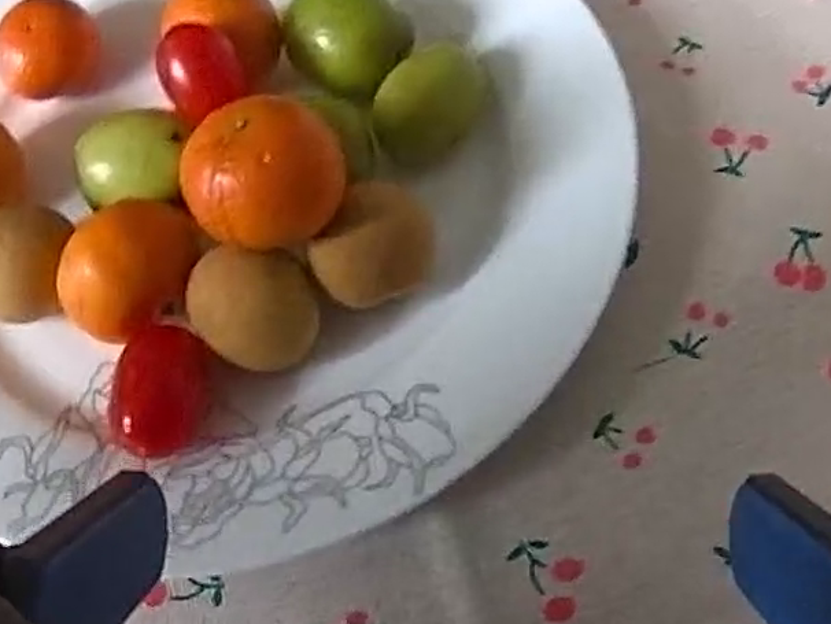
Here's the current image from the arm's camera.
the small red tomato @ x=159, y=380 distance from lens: 20.1 centimetres
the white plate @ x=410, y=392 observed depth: 20.7 centimetres
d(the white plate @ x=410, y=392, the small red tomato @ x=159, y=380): 5.2 centimetres
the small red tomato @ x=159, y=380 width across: 2.1 centimetres
